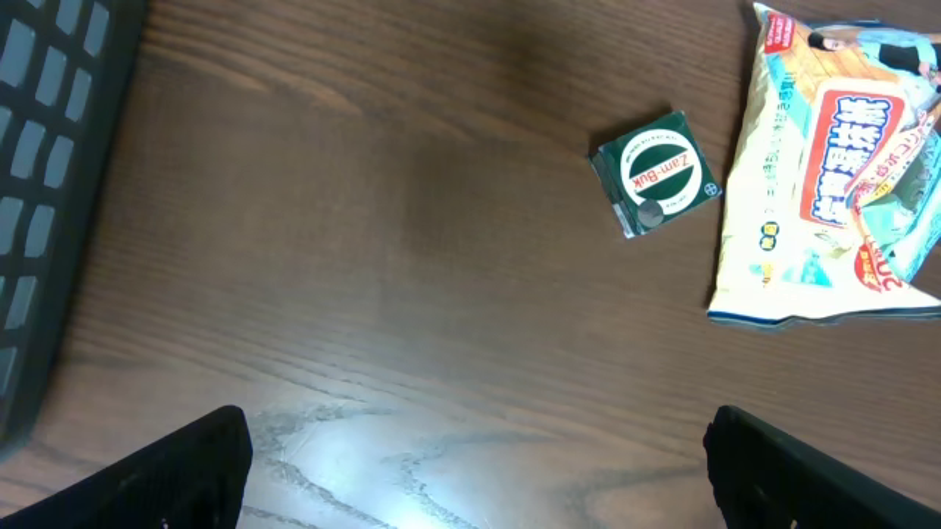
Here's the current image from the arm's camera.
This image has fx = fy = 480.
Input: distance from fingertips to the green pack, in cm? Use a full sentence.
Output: The separation between the fingertips and the green pack measures 25.7 cm.
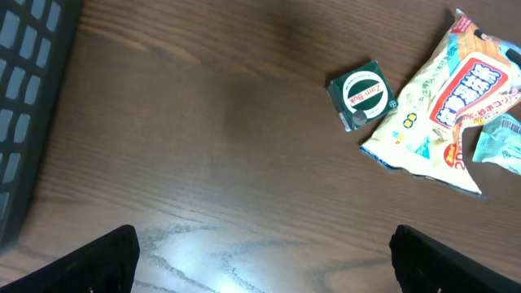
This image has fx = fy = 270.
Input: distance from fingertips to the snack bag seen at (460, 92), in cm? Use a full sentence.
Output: The separation between the fingertips and the snack bag seen at (460, 92) measures 30.9 cm.
